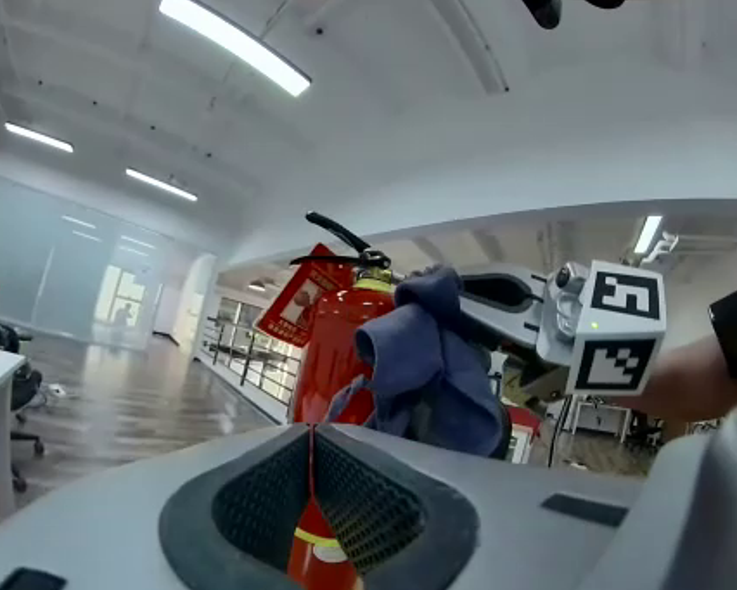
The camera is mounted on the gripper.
| spatial distance the extinguisher at column 333, row 322 to pixel column 71, row 274 | 529 centimeters |
| estimated depth of pixel column 75, row 410 | 119 centimeters |
| 3D distance between pixel column 75, row 410 and pixel column 251, row 134 | 400 centimeters |
| distance camera to the extinguisher at column 333, row 322 | 25 centimeters |
| pixel column 211, row 222 depth (from camera) | 477 centimeters |
